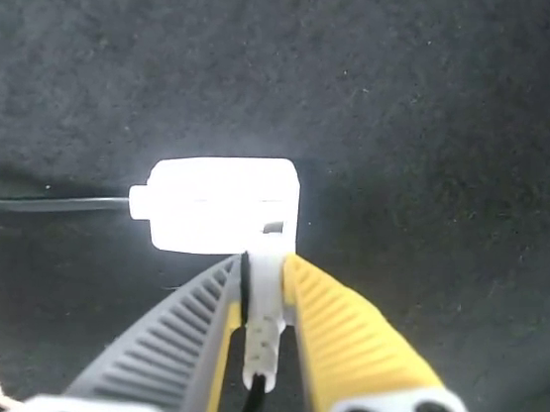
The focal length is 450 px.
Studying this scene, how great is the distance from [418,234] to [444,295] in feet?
0.124

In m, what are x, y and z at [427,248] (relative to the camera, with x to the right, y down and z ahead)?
(0.066, 0.018, 0.196)

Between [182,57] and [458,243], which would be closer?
[182,57]

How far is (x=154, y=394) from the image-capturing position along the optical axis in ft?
0.261

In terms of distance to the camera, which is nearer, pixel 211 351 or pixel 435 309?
pixel 211 351

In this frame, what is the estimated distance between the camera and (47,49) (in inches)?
5.51

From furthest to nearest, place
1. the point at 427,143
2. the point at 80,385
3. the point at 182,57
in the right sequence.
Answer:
the point at 427,143
the point at 182,57
the point at 80,385

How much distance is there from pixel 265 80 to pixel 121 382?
0.351 feet

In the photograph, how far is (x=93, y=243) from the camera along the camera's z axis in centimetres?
17.0

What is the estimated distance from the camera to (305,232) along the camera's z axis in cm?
18.3

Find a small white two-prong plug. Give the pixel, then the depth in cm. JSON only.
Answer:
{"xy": [264, 328], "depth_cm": 12.9}

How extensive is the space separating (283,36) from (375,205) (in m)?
0.076

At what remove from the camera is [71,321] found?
0.600ft

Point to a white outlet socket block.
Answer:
(222, 205)

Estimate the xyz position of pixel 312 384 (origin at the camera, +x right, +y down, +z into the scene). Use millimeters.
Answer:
(7, 34, 86)

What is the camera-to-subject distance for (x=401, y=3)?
151 millimetres

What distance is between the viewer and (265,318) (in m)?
0.130

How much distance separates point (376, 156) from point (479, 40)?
0.054m

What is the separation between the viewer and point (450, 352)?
0.739 feet
